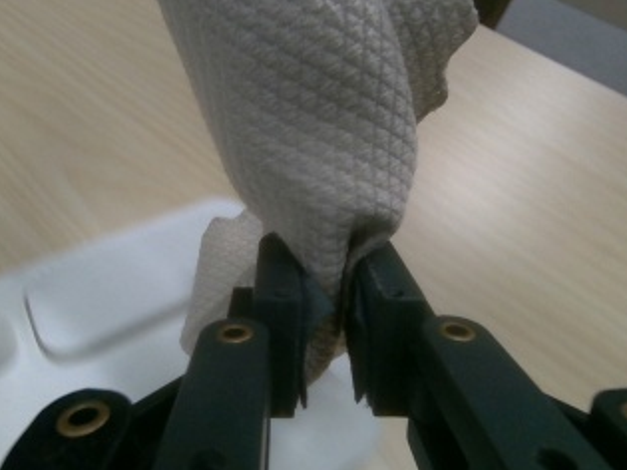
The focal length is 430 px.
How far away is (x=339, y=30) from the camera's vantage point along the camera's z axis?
0.07m

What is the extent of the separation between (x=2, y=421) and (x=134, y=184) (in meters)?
0.12

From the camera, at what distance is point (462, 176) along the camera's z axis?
10.55 inches

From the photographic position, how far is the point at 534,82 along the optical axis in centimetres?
35.5

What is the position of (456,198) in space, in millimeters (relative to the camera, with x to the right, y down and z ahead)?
(82, -21, 256)

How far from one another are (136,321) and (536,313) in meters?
0.18

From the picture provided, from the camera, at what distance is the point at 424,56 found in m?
0.08

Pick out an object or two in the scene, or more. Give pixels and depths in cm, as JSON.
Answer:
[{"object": "cloth", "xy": [319, 126], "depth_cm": 7.9}]

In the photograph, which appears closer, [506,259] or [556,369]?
[556,369]

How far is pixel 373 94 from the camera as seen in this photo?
0.08m

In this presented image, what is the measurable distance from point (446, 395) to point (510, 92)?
33.2cm

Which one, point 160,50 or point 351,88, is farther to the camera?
point 160,50

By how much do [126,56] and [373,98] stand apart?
0.25 m

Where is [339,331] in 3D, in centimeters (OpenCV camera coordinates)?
(0.6, 2.2, 9.7)

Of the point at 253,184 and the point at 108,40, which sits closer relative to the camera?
the point at 253,184

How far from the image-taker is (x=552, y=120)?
327 millimetres

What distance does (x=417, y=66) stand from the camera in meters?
0.09

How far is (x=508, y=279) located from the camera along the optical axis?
0.23 m
